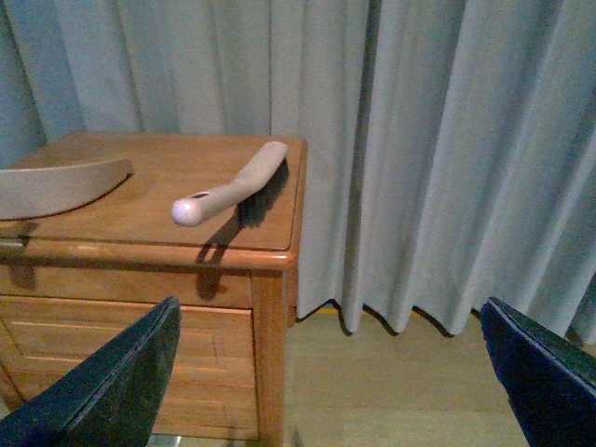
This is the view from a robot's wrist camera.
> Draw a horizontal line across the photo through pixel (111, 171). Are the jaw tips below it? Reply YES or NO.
YES.
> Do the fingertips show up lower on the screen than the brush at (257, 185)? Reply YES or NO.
YES.
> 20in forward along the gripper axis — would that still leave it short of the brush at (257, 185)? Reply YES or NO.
NO.
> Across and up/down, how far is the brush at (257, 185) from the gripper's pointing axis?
To line the gripper up with the brush at (257, 185) in its own frame, it should move 2.2in to the left and 4.0in down.
